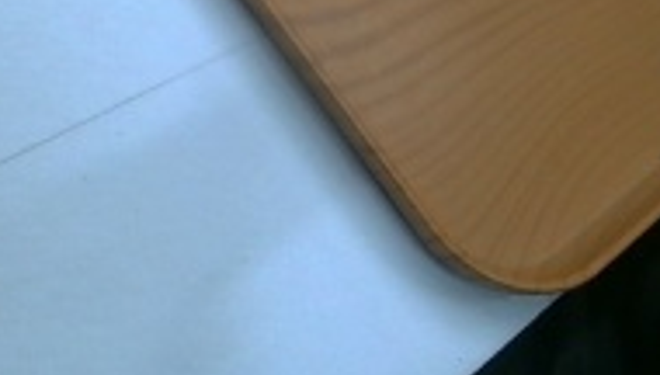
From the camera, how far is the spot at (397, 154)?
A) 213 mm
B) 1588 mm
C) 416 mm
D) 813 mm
A
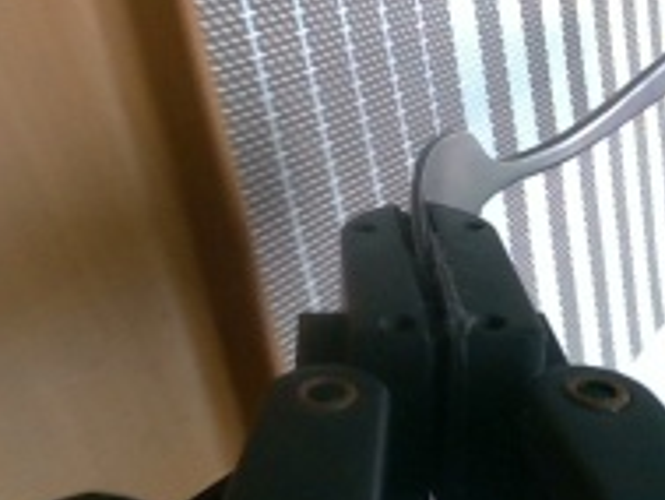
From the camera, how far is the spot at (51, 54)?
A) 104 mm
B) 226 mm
A
